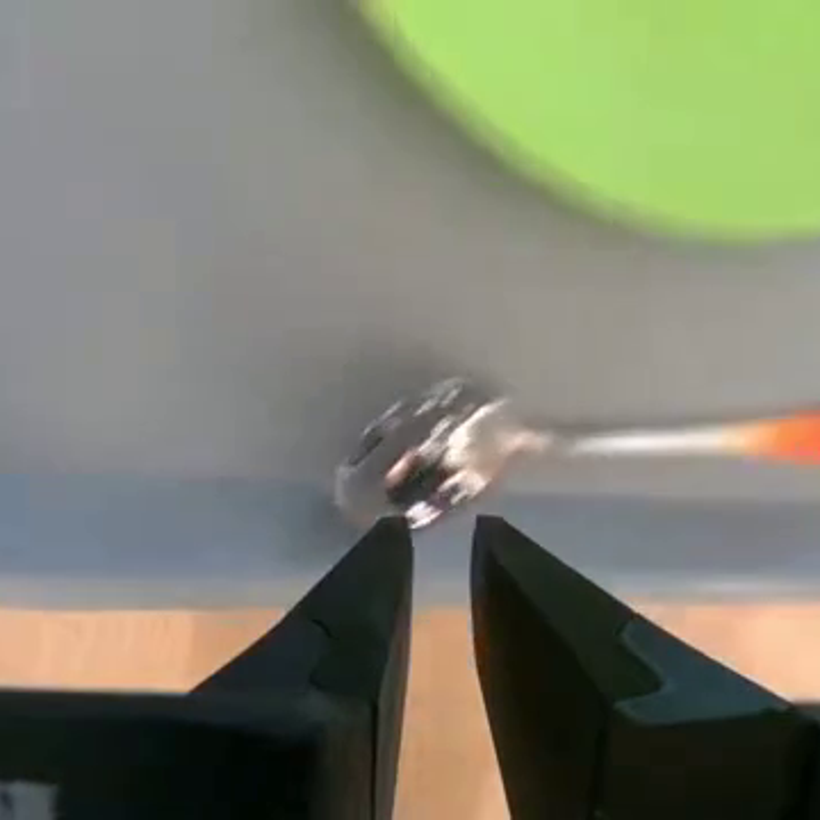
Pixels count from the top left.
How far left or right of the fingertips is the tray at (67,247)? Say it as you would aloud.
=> left by seven centimetres
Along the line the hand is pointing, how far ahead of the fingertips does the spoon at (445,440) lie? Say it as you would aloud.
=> six centimetres
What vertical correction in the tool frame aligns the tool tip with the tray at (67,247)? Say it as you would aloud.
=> up by four centimetres
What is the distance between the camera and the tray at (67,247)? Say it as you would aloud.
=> fourteen centimetres
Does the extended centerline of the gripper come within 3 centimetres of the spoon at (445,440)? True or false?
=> true
